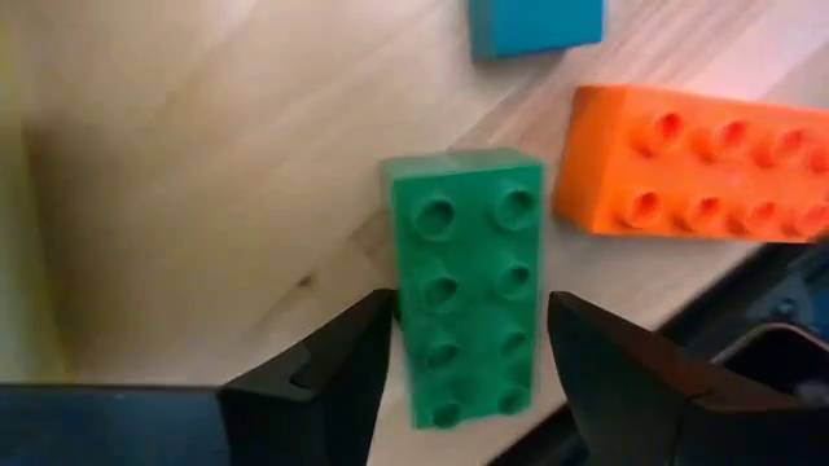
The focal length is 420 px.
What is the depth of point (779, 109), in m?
0.089
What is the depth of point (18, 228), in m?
0.084
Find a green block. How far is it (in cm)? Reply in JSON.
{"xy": [473, 291], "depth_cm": 9.3}
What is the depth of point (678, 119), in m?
0.084
